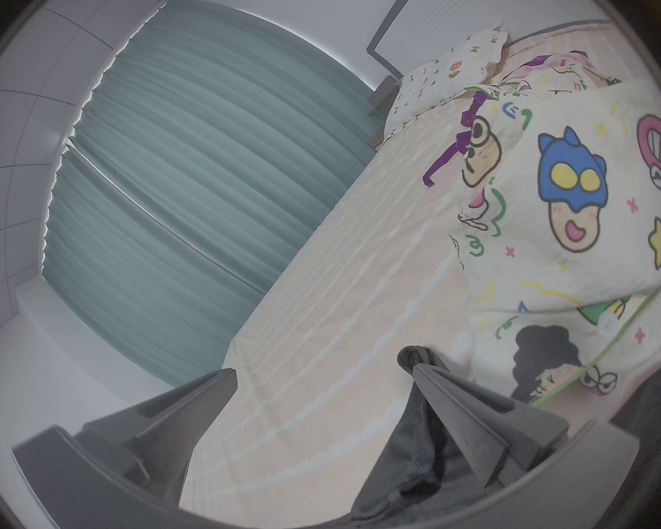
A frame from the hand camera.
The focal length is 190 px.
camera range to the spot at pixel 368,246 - 39.7cm
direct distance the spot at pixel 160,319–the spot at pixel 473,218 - 203.7cm
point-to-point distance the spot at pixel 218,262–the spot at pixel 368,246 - 125.0cm
